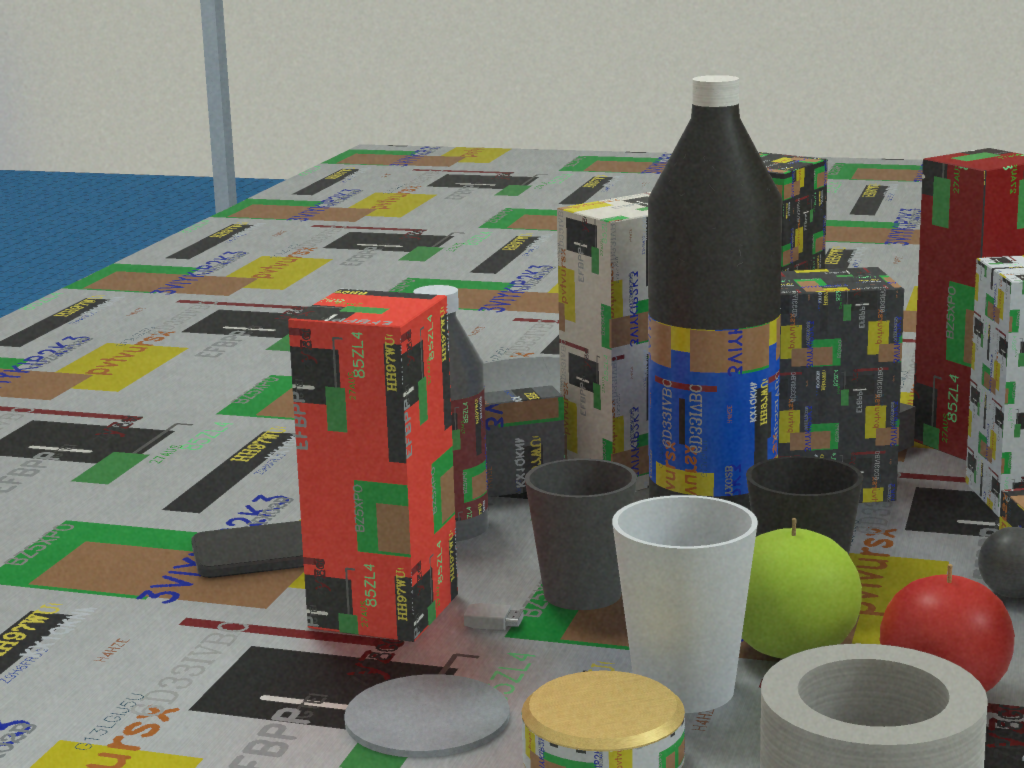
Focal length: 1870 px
Of the can at [603, 723] and the plug at [492, 616], is the latter farther from the camera?
Answer: yes
Estimate the real-world distance between the can at [603, 723] and the box at [950, 248]. In feet, please. No need to be exact. Tell me briefly.
Answer: Around 2 ft.
Checking: how far is the box at [950, 248] from my camera right now? In feet, please. No need to be exact. Tell me briefly.
Answer: 5 ft or so.
What is the true 3D distance from the spot at pixel [273, 249] to the spot at pixel [622, 369]? In feet, please. No need to be exact. Tell me briefly.
Answer: 3 ft or so.
The spot at pixel [849, 494] — depth? In feet, please. No need to be exact. Tell me briefly.
Answer: Roughly 4 ft from the viewpoint.
What's the distance between the plug at [492, 616] and the spot at pixel [266, 257]? In feet, please. No need to be exact. Tell me briefly.
Answer: Estimated: 3 ft.
Which of the spot at pixel [273, 249] and the spot at pixel [539, 436] is the camera farther from? Tell me briefly.
Answer: The spot at pixel [273, 249] is further away.
